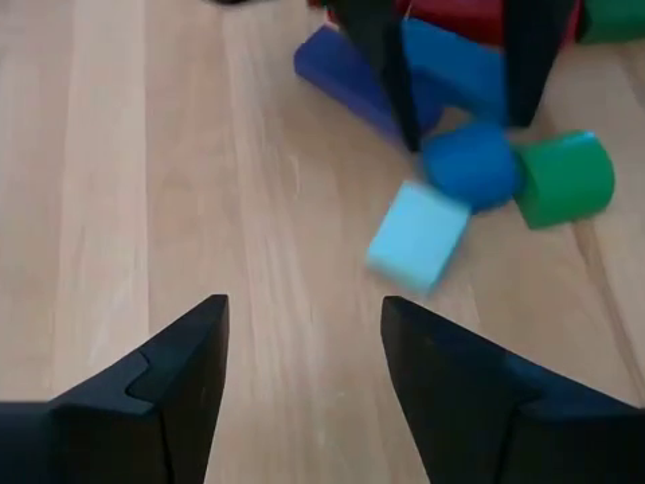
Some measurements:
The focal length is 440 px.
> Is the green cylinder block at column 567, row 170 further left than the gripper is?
No
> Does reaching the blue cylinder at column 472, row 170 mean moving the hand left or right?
right
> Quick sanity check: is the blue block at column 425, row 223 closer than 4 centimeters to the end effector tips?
No
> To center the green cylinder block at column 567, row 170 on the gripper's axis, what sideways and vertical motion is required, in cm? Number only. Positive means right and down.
(11.1, -2.5)
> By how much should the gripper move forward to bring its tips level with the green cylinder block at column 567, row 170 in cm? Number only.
7.7
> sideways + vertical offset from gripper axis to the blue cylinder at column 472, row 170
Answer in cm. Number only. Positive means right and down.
(7.3, -2.5)
